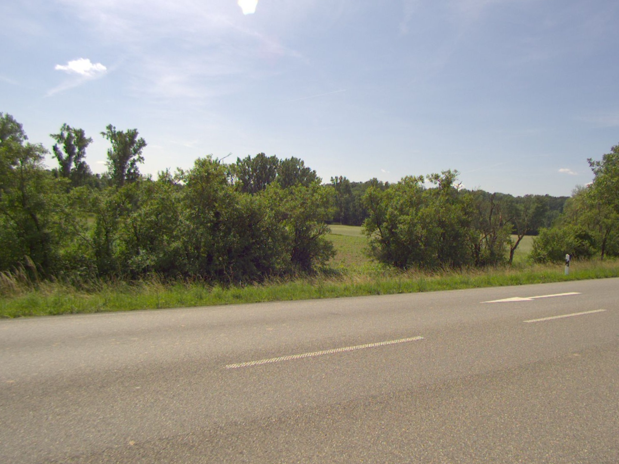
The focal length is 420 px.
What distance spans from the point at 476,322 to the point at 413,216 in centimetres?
1509

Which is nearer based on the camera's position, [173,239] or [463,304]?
[463,304]

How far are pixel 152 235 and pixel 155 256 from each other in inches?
96.0

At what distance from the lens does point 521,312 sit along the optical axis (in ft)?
28.6

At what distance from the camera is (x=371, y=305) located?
8.93 metres

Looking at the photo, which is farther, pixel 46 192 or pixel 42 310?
pixel 46 192

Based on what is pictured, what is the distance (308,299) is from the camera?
31.3 ft

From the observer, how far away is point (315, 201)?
19459 mm

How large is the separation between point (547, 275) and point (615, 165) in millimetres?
39073

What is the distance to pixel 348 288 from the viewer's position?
11568 millimetres

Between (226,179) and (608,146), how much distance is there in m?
49.7

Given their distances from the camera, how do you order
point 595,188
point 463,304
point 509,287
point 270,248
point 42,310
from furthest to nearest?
1. point 595,188
2. point 270,248
3. point 509,287
4. point 463,304
5. point 42,310

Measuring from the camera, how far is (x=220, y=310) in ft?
26.0

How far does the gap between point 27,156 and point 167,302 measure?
8907mm

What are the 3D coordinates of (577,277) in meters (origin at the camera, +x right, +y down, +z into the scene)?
(10.60, 1.74, 16.75)

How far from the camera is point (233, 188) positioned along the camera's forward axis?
693 inches

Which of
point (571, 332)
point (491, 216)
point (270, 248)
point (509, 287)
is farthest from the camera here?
point (491, 216)

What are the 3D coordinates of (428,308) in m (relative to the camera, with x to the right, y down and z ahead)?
(2.50, 1.54, 8.83)

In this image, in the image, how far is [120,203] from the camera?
15.7 meters

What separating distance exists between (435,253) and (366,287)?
15.1 meters

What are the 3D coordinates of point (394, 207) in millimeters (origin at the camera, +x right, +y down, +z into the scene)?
(4607, -1247, 22958)

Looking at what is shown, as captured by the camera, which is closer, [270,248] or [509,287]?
[509,287]

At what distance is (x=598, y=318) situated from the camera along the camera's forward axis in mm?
8108
